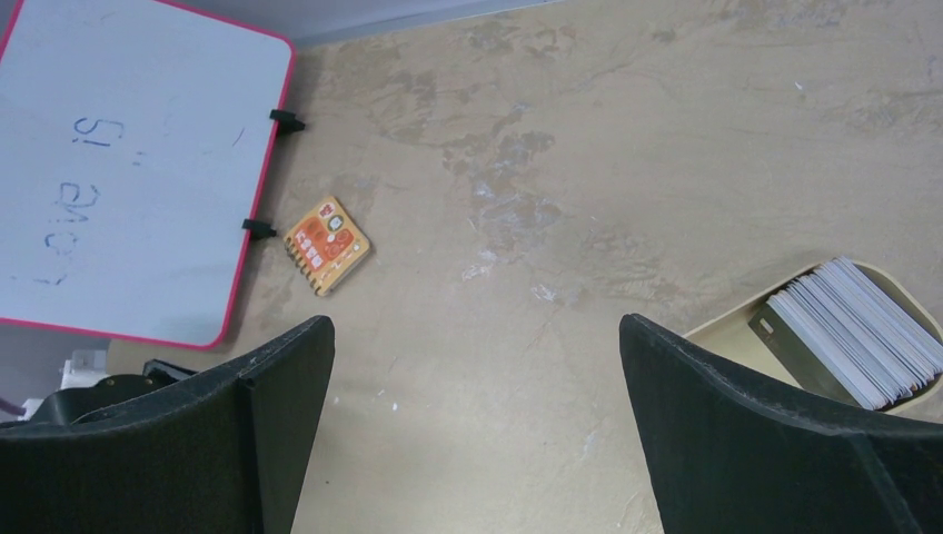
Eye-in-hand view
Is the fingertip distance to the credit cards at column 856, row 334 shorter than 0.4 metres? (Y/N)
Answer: Y
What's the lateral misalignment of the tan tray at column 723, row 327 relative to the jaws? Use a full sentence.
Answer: To line the gripper up with the tan tray at column 723, row 327, it needs to move 0.193 metres right.
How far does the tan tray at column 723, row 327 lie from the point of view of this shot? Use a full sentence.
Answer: Relative to the camera, the tan tray at column 723, row 327 sits at a depth of 0.379 metres.
